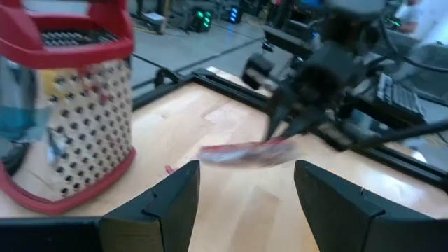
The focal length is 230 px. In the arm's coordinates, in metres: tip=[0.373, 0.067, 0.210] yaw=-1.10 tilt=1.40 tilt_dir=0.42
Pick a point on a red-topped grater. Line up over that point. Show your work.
Red-topped grater: at (70, 105)
Where the gripper would land: below the picture
Error right in the picture ≈ -0.146 m
Error up in the picture ≈ 0.107 m
Picture right, in the arm's axes = (cos(yaw), sin(yaw)) = (cos(-1.10), sin(-1.10)) = (0.454, -0.891)
Picture up, in the arm's axes = (-sin(yaw), cos(yaw)) = (0.891, 0.454)
Move = error right × picture right + error up × picture up = -0.146 × (0.454, -0.891) + 0.107 × (0.891, 0.454) = (0.029, 0.179) m
Goal = tip + move = (0.373, 0.067) + (0.029, 0.179) = (0.402, 0.246) m
Distance to move = √(0.029² + 0.179²) = 0.181 m
Lined up already (within 0.02 m)? 0.181 ≥ 0.02, so no
